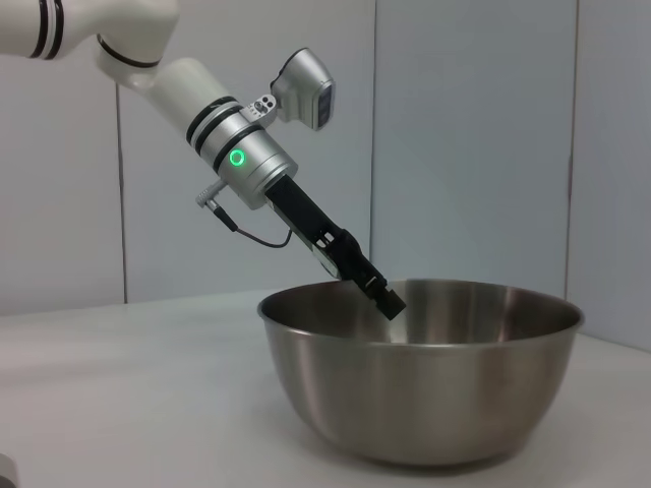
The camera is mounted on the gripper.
<question>Depth of point (144, 229) from the viewer in centimeters? Return JSON.</question>
<answer>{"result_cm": 84.3}</answer>
<question>Please report the distance between the lens and the bowl at (422, 377). [centimeters] Return JSON.</question>
<answer>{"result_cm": 34.3}</answer>
<question>How far is point (622, 304) located from the bowl at (422, 377) in centimeters? Return JSON.</question>
<answer>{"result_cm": 40.4}</answer>
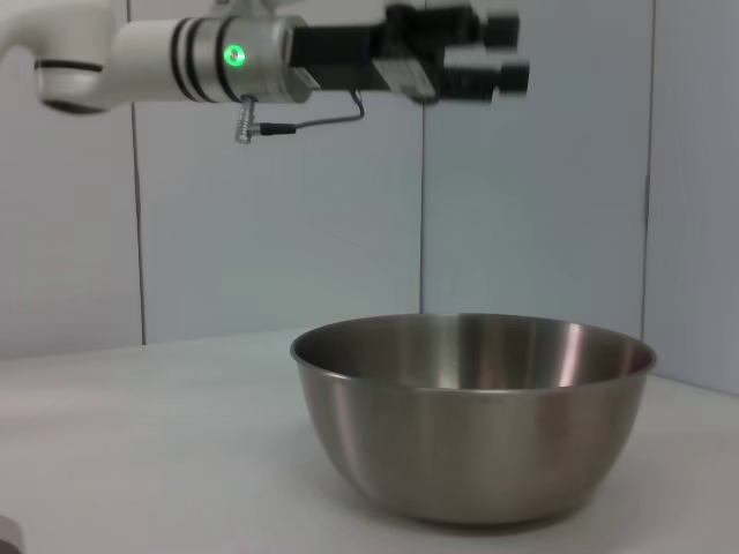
<question>Depth of the bowl at (475, 416) from the viewer in centimeters? Return JSON.</question>
<answer>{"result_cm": 34.5}</answer>
<question>Please report the distance between the lens and point (408, 360). [centimeters] Return JSON.</question>
<answer>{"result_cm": 52.7}</answer>
<question>How far is point (245, 398) located from the bowl at (475, 416) in centimeters? Return JSON.</question>
<answer>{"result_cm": 33.6}</answer>
